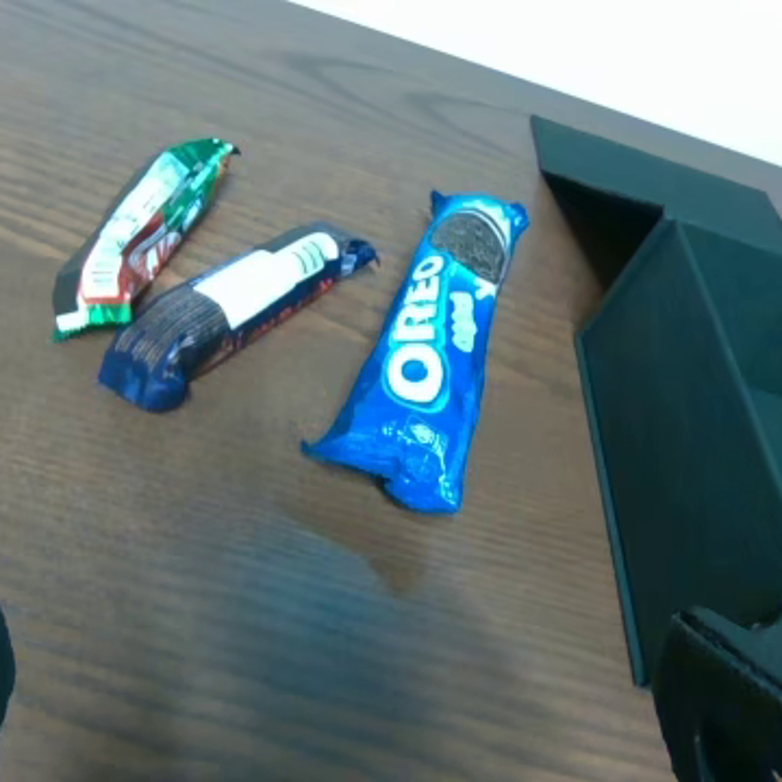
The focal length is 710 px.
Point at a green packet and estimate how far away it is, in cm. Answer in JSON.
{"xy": [109, 272], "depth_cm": 26.6}
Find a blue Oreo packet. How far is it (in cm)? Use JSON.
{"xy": [398, 437], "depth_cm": 24.8}
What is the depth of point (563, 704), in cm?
23.5
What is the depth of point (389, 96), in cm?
48.2
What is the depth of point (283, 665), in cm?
21.9
